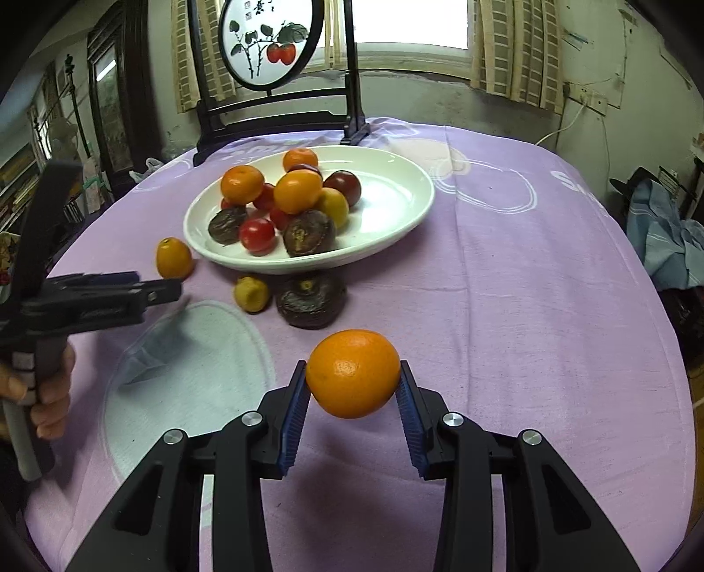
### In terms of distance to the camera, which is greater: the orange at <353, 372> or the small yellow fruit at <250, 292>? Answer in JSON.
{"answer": "small yellow fruit"}

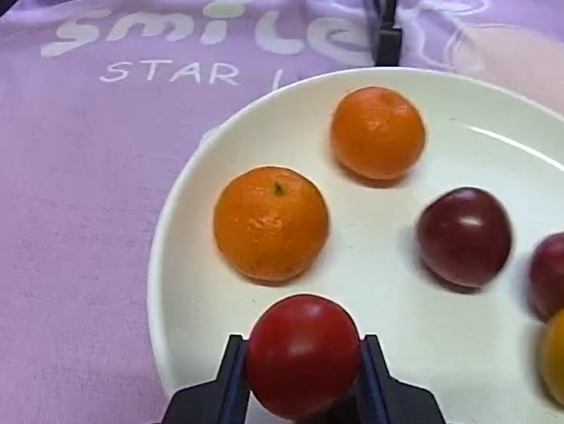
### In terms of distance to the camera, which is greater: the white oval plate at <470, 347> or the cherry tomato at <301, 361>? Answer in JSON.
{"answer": "white oval plate"}

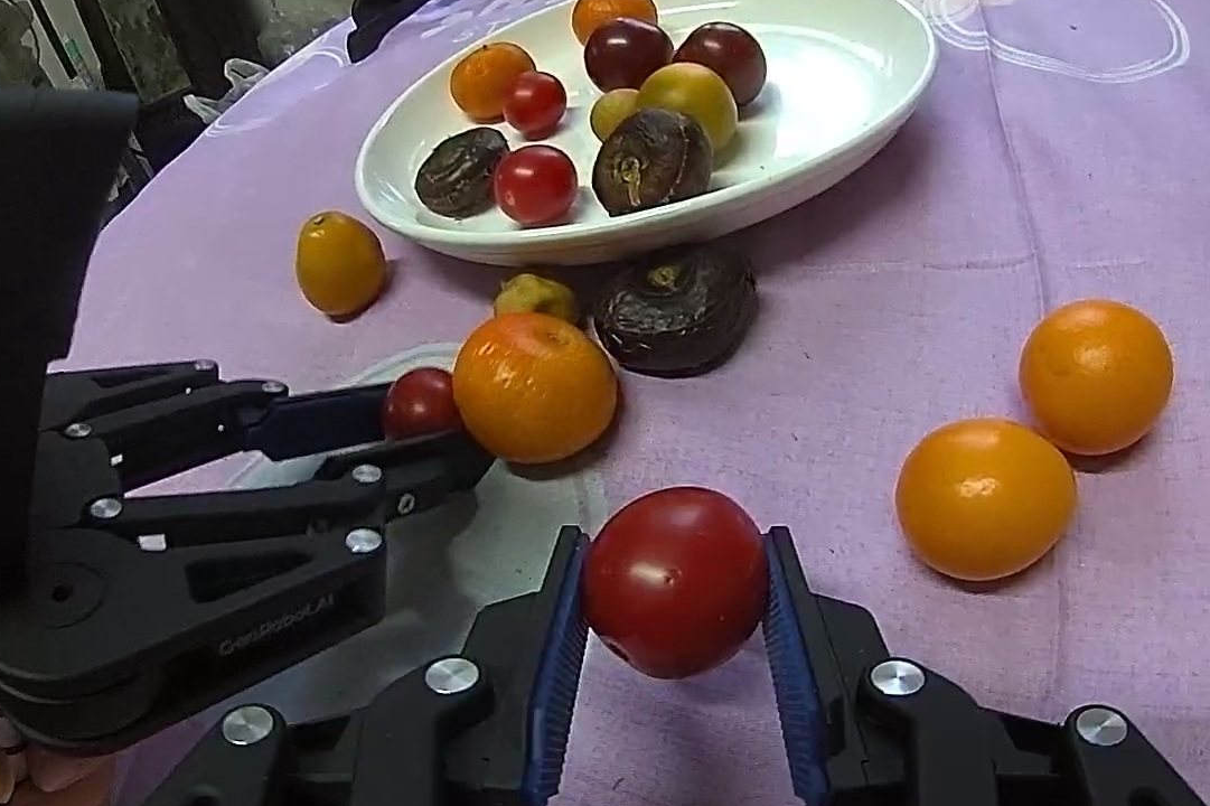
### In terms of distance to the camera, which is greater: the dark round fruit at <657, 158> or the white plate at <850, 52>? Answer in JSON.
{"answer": "white plate"}

